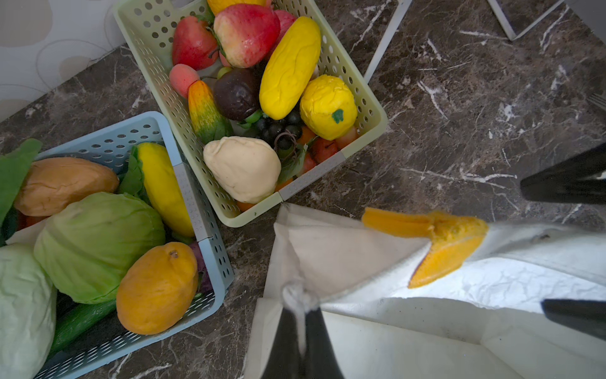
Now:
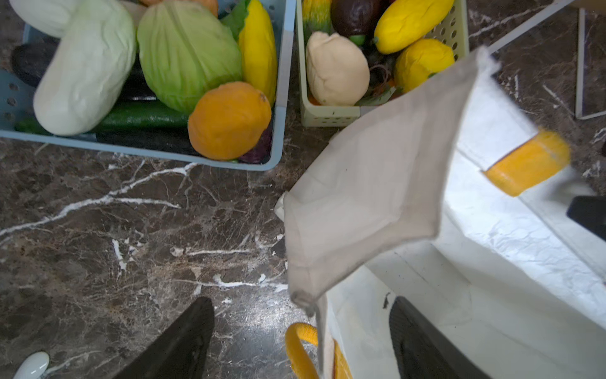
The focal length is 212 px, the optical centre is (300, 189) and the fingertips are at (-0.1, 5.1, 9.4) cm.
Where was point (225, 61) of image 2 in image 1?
[128, 236]
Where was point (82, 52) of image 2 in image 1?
out of view
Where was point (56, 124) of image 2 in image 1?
out of view
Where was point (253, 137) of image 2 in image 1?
[185, 294]
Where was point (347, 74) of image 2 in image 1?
[249, 174]
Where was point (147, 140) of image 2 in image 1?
[107, 328]
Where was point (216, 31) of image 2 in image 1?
[105, 219]
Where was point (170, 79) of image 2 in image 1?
[81, 291]
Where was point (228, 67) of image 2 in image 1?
[135, 237]
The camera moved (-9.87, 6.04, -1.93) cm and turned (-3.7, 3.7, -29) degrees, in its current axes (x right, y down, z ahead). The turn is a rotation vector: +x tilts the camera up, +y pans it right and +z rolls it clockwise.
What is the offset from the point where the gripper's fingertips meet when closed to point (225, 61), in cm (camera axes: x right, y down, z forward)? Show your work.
Same point in image 1: (128, 236)
Lens distortion: small
Without the rotation = (128, 236) rotated by (3.7, -3.7, 29) degrees = (106, 127)
Shift in x = 106 − 225 = -119 px
Pixels from centre = 106 − 300 = -194 px
Depth = (focal length × move right − pixels from centre × move ahead) ÷ shift = (212 × (-9.87) − (-194) × (-1.93)) ÷ (-119) = (-2092.44 − 374.42) ÷ (-119) = -2466.86 ÷ (-119) = 20.7 cm
Right of the camera ≈ -7.3 cm
Down from the camera ≈ -11.8 cm
From the fingertips = (right, down, depth) − fingertips = (-7.3, -11.8, 20.7) − (-0.1, 5.1, 9.4) = (-7.2, -16.9, 11.3) cm
Between the fingers? no
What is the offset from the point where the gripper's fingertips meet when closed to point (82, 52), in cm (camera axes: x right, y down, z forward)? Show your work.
Same point in image 1: out of view, so can't triangulate
Estimated depth ≈ 18.4 cm
Right of the camera ≈ -19.0 cm
Down from the camera ≈ -11.2 cm
From the fingertips = (right, down, depth) − fingertips = (-19.0, -11.2, 18.4) − (-0.1, 5.1, 9.4) = (-18.9, -16.3, 9.0) cm
Between the fingers? no
